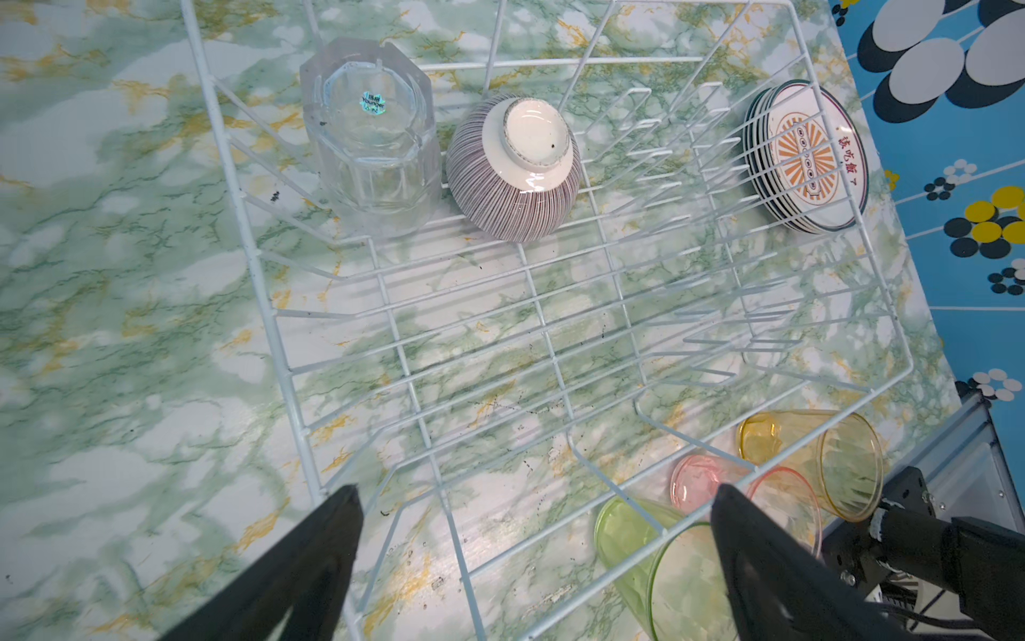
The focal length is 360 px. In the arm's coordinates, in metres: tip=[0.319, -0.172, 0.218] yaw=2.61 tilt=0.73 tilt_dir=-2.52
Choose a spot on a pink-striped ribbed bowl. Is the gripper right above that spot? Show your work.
Pink-striped ribbed bowl: at (513, 172)
Spot straight below the gripper: (441, 415)
Error right in the picture ≈ 0.033 m
Error up in the picture ≈ 0.160 m
Picture right, in the arm's axes = (cos(yaw), sin(yaw)) = (cos(2.61), sin(2.61)) = (-0.862, 0.507)
Picture up, in the arm's axes = (-sin(yaw), cos(yaw)) = (-0.507, -0.862)
Move = error right * picture right + error up * picture up = 0.033 * (-0.862, 0.507) + 0.160 * (-0.507, -0.862) = (-0.110, -0.121) m
Target = tip + move = (0.319, -0.172) + (-0.110, -0.121) = (0.209, -0.293) m
Distance to move = sqrt((-0.110)^2 + (-0.121)^2) = 0.164 m
Lined up (within 0.02 m)? 0.164 >= 0.02, so no
